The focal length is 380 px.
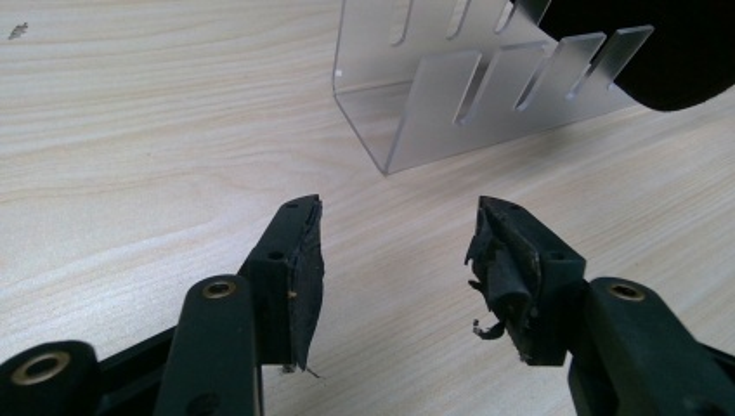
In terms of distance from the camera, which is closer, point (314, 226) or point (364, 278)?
point (314, 226)

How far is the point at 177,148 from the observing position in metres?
0.184

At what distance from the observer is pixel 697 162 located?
0.254 m

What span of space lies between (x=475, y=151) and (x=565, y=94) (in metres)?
0.061

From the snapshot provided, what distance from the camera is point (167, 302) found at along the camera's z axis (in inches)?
5.64

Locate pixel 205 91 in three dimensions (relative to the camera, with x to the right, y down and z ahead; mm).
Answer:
(-91, -66, 210)

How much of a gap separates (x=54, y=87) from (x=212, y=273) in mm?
137

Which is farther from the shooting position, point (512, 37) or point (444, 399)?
point (512, 37)

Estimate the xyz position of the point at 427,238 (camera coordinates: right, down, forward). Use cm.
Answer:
(2.9, 1.4, 18.2)

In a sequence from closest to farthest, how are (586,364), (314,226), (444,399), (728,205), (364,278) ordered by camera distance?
1. (586,364)
2. (314,226)
3. (444,399)
4. (364,278)
5. (728,205)

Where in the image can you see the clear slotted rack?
[468, 85]

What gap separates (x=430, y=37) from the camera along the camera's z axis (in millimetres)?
216

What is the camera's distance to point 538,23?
0.249 metres

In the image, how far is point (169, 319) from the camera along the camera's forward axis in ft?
0.458

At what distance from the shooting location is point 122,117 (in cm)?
18.8

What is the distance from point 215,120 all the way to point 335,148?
6.5 centimetres

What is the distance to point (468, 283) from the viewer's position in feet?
0.537

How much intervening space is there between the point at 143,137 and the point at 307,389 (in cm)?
14.2
